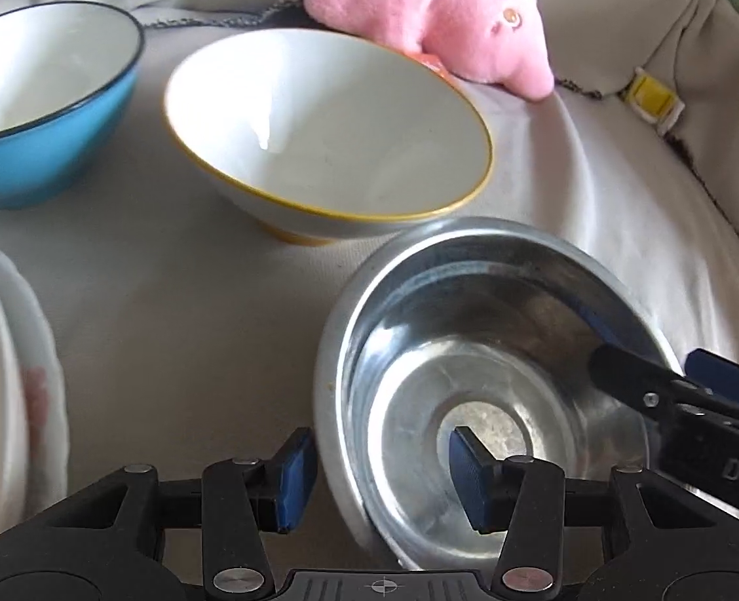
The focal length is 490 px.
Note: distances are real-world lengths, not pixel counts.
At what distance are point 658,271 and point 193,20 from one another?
16.93 inches

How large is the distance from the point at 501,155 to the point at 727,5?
53.9 centimetres

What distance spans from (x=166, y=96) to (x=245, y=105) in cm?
5.7

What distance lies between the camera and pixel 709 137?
494mm

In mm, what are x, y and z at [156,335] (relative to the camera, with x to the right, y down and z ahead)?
(-91, 14, 194)

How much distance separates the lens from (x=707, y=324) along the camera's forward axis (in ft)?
1.05

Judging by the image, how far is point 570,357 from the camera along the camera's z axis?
177mm

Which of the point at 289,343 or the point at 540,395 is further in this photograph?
the point at 289,343

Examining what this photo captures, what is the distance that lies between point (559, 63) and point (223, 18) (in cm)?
37.6

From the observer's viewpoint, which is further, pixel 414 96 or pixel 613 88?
pixel 613 88

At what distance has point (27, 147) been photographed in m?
0.16

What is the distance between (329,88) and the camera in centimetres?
25.7

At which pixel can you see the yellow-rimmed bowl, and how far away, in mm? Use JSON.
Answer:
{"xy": [329, 130], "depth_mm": 266}

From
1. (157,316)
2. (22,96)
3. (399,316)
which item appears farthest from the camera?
(22,96)

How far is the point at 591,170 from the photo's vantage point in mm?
384

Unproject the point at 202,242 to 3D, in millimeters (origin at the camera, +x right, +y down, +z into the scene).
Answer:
(-81, -29, 227)

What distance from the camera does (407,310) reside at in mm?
167

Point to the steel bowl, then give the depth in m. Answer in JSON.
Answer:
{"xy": [486, 385], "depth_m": 0.172}

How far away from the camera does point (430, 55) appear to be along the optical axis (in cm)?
38.4
